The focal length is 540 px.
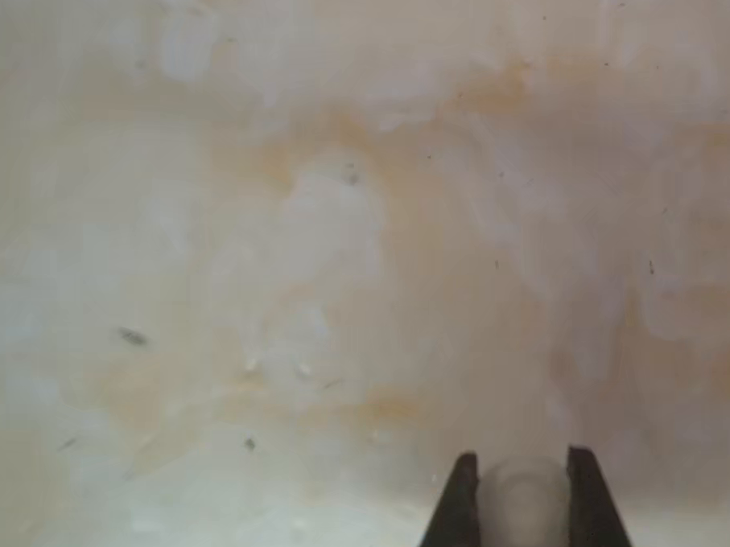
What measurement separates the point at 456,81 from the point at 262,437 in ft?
0.286

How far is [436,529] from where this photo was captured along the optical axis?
0.081m

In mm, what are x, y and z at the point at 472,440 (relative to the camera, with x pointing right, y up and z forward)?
(25, -35, 128)

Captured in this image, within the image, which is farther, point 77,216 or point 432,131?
point 77,216

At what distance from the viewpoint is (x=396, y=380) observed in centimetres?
13.1

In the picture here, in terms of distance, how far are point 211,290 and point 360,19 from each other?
2.66 inches

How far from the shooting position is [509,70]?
0.120 meters

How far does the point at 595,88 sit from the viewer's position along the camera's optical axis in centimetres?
11.5

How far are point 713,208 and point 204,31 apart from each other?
0.127 m

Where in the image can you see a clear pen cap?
(524, 515)

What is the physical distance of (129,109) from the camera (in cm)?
14.2

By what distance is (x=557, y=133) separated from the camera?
0.388 ft

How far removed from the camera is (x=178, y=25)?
0.138m

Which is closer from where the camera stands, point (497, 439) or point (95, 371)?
point (497, 439)

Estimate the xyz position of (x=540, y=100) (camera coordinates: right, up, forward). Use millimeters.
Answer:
(41, 38, 119)

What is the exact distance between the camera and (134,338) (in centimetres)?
14.5

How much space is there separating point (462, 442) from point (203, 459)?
0.188 feet
